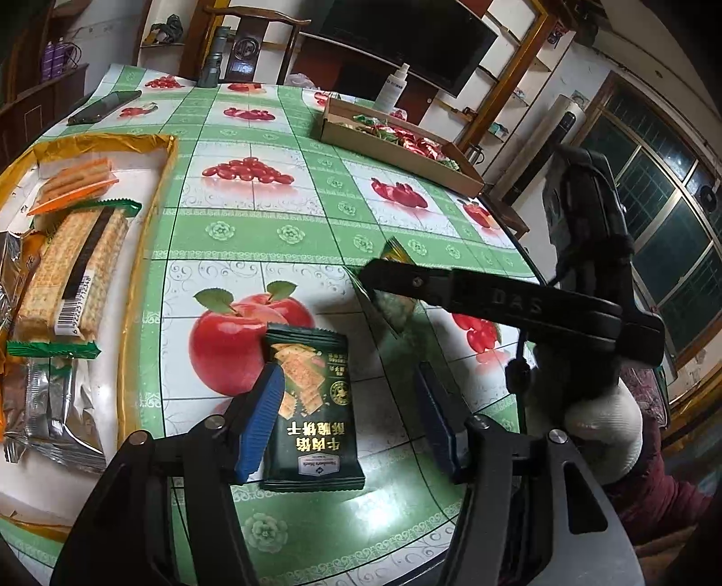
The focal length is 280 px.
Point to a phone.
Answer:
[103, 107]

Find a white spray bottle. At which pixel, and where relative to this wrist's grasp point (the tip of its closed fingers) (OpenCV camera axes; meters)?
(392, 87), offset (0.101, -0.499, 0.355)

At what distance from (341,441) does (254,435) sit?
0.06m

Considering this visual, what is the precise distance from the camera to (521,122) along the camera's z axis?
1.85 m

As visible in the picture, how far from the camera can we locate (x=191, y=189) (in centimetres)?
20.6

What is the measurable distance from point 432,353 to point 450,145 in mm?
535

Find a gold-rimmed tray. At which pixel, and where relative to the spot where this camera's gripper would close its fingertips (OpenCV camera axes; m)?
(149, 215), offset (-0.110, -0.079, -0.009)

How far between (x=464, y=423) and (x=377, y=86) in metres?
1.96

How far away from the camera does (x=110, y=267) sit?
103 millimetres

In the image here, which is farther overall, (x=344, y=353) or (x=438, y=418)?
(x=344, y=353)

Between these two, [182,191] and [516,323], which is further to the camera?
[182,191]

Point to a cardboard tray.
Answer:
[396, 144]

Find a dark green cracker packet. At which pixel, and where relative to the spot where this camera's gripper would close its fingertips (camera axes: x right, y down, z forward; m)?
(316, 409), offset (-0.015, 0.021, -0.003)

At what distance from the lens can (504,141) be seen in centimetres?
201.0

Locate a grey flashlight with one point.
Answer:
(211, 59)

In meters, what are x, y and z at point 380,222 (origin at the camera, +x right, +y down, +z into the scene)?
(0.034, -0.077, 0.282)

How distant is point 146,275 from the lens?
134 mm

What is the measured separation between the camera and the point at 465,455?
6.3cm

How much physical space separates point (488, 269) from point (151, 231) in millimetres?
348

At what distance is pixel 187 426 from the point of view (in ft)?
0.36

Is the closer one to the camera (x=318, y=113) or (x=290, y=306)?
(x=290, y=306)

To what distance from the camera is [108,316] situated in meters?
0.12

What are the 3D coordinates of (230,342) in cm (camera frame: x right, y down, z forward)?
(-6.6, 2.6, 14.5)
